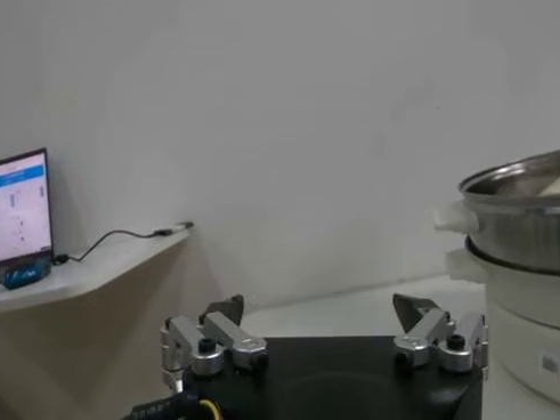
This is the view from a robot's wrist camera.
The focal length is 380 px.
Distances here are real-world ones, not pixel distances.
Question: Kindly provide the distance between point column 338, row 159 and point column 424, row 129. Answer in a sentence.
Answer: I'd say 17.4 centimeters.

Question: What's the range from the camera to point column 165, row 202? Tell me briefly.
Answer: About 82.7 centimeters from the camera.

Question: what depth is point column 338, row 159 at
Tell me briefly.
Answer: 74.3 centimeters, roughly.

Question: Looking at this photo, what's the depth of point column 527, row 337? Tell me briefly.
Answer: About 35.6 centimeters from the camera.

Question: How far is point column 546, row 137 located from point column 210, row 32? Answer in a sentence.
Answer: They're about 67.1 centimeters apart.

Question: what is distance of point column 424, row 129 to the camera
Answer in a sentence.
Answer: I'd say 70.2 centimeters.

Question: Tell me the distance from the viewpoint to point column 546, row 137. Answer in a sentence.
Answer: It's 66.4 centimeters away.

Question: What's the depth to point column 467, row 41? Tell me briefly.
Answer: Estimated at 66.1 centimeters.

